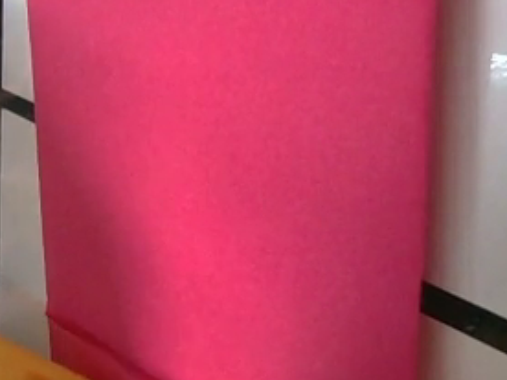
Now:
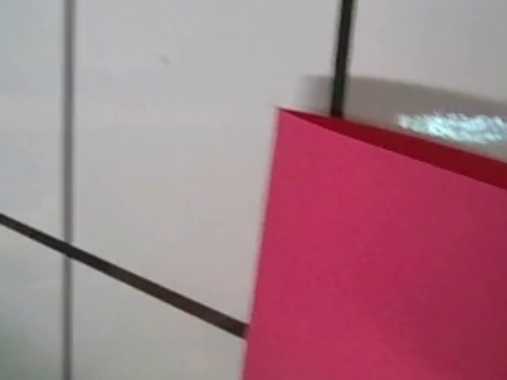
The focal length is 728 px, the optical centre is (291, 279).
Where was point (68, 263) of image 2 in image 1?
out of view
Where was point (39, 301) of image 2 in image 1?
out of view
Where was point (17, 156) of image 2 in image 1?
out of view
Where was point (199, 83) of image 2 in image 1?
out of view
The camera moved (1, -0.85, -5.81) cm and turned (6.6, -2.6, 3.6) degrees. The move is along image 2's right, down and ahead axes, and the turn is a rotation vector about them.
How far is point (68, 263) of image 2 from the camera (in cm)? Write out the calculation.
In image 1: out of view, so can't triangulate
Depth by eye ≈ 21.9 cm
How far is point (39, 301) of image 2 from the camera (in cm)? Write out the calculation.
In image 1: out of view, so can't triangulate
Depth by eye ≈ 23.5 cm
